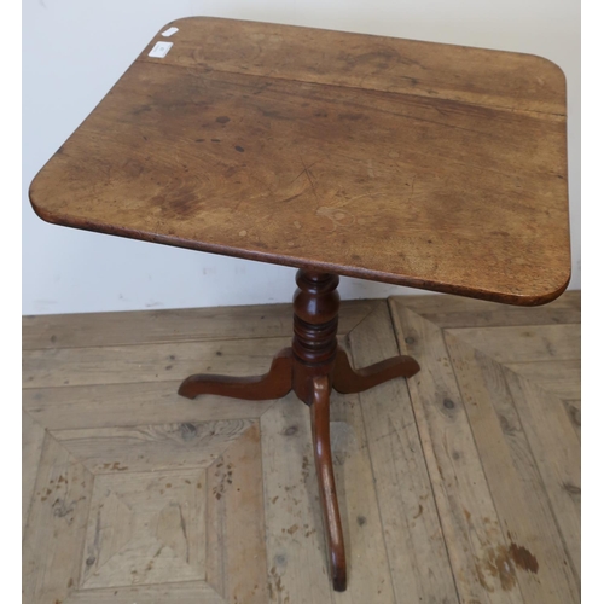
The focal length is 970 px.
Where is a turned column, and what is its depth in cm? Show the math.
Position in the image: (314, 330)
Edge pixels: (308, 404), (319, 273)
Span in the image = √((319 - 308)² + (404 - 273)²) = 131 px
Physical span ≈ 21.3 cm
Distance = focal length × physical span / span in the image = 970 × 21.3 / 131 = 157.7 cm
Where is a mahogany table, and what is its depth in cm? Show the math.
Position in the image: (330, 181)
Edge pixels: (59, 152), (567, 205)
Span in the image = √((567 - 59)² + (205 - 152)²) = 511 px
Physical span ≈ 67.5 cm
Distance = focal length × physical span / span in the image = 970 × 67.5 / 511 = 128.1 cm
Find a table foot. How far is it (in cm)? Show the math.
Position in the image: (327, 480)
Edge pixels: (315, 378), (340, 591)
Span in the image = √((340 - 315)² + (591 - 378)²) = 214 px
Physical span ≈ 34.7 cm
Distance = focal length × physical span / span in the image = 970 × 34.7 / 214 = 157.3 cm
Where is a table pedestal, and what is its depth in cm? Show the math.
Position in the image: (312, 385)
Edge pixels: (300, 272), (336, 588)
Span in the image = √((336 - 300)² + (588 - 272)²) = 318 px
Physical span ≈ 53.4 cm
Distance = focal length × physical span / span in the image = 970 × 53.4 / 318 = 162.9 cm
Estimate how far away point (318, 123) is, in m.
1.330
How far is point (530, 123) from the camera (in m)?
1.338
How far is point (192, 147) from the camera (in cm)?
128.7
